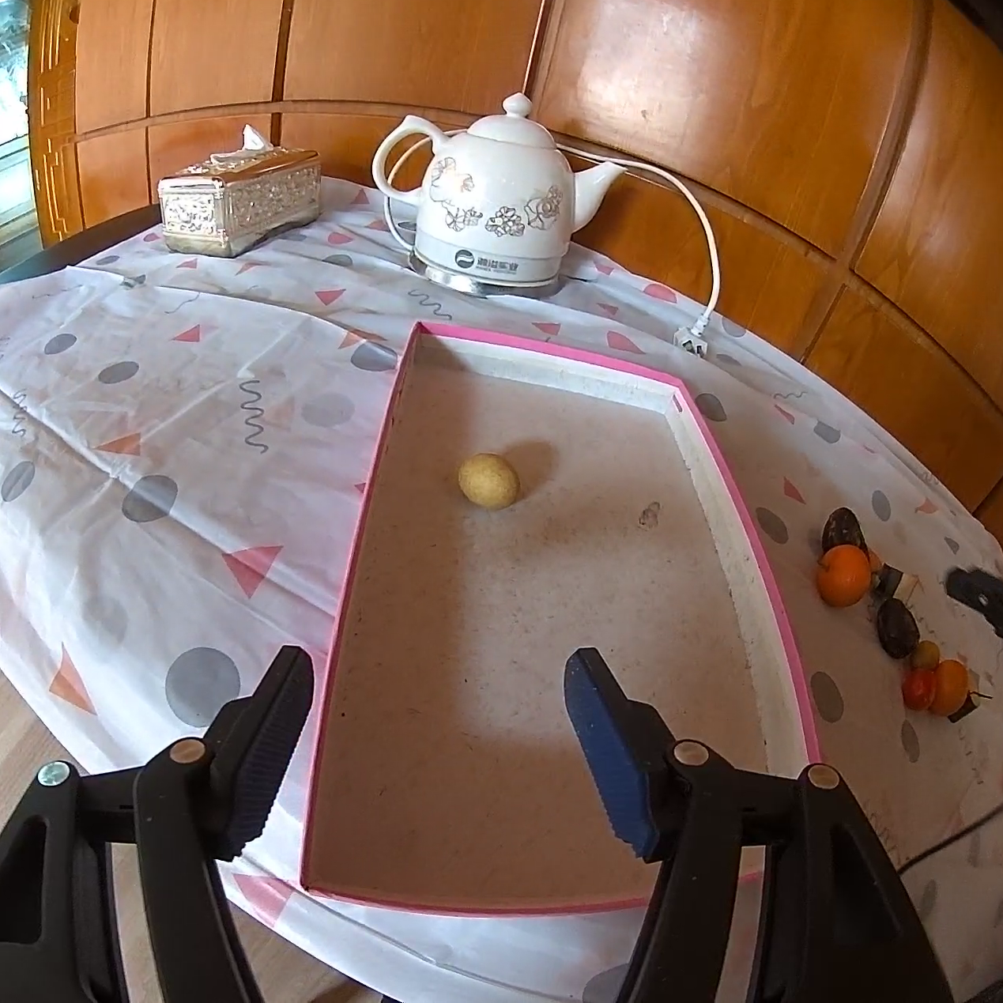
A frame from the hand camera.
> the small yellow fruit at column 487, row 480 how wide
Something like 27 mm.
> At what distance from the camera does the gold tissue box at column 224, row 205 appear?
Somewhere near 373 mm.
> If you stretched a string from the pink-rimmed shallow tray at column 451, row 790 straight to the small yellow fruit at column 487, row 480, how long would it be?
Just about 129 mm.
